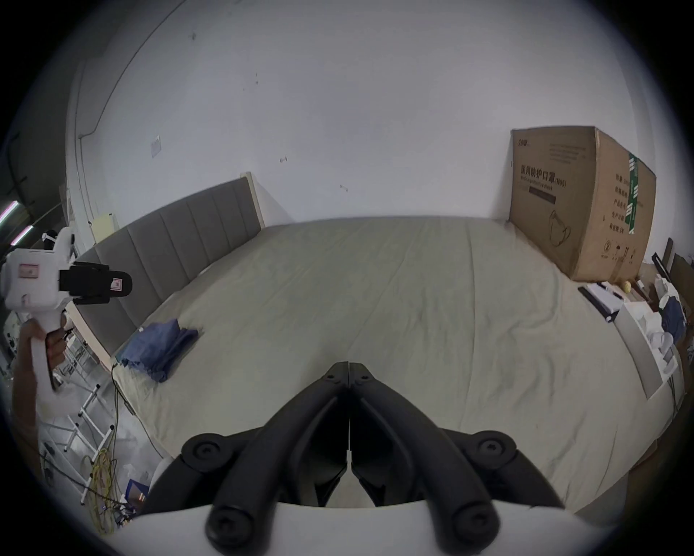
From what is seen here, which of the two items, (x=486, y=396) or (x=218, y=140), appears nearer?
(x=486, y=396)

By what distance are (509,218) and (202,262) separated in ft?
5.225

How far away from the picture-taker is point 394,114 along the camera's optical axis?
2.526 ft

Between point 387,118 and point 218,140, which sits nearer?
point 387,118

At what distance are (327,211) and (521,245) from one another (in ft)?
3.258

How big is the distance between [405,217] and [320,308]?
73.5cm

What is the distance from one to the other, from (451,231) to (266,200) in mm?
1076

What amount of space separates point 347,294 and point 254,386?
30.5cm

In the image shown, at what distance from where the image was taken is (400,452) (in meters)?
0.047

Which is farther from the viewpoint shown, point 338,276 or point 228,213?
point 228,213

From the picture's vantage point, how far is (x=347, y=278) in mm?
575

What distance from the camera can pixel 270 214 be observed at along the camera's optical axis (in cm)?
123.9

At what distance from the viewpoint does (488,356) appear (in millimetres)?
294

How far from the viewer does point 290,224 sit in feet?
3.861

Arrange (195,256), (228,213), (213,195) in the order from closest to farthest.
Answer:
(195,256) < (213,195) < (228,213)

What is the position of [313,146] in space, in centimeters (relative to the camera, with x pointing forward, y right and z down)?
(95.2, -17.9, -70.6)

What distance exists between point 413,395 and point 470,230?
769 millimetres

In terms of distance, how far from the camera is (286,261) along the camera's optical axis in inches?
28.88

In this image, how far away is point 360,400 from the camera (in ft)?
0.245

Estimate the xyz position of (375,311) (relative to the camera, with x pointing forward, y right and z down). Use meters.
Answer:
(0.445, 0.064, 0.072)

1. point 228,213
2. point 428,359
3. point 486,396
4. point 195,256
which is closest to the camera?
point 486,396

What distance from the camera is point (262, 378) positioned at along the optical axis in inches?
12.97

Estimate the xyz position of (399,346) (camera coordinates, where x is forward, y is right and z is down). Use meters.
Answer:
(0.356, 0.098, 0.125)
